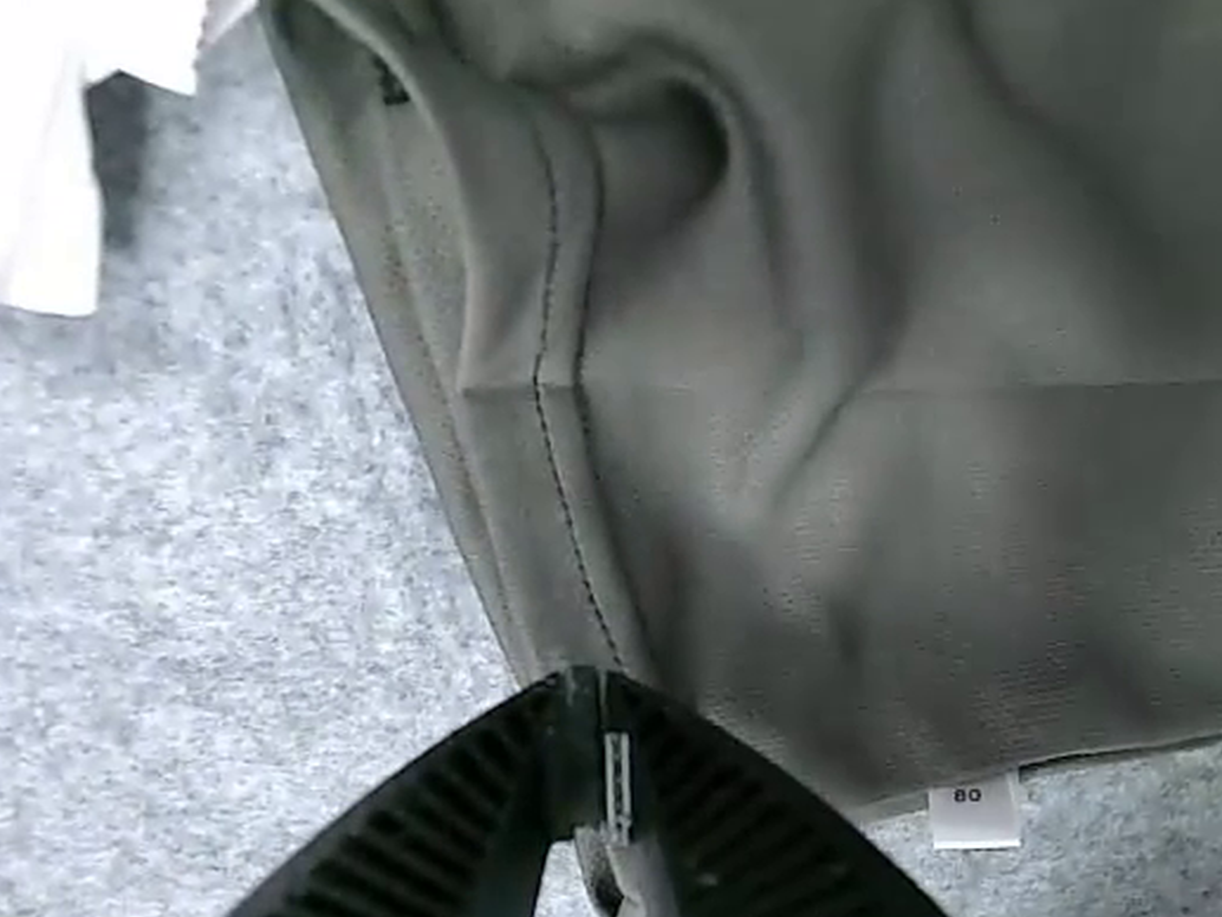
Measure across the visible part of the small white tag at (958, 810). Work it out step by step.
Actual size ~ 1.6 cm
Edges: (927, 810), (1017, 810)
Apparent size = 1017 - 927 = 90 px
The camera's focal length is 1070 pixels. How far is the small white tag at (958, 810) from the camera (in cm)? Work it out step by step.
Distance from the camera = focal length * actual size / apparent size = 1070 * 1.6 / 90 = 19.0 cm
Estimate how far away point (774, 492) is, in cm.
16.9
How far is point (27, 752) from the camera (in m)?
0.20
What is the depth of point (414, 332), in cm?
15.7
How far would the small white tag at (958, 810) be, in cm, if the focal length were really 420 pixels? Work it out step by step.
Distance from the camera = focal length * actual size / apparent size = 420 * 1.6 / 90 = 7.5 cm
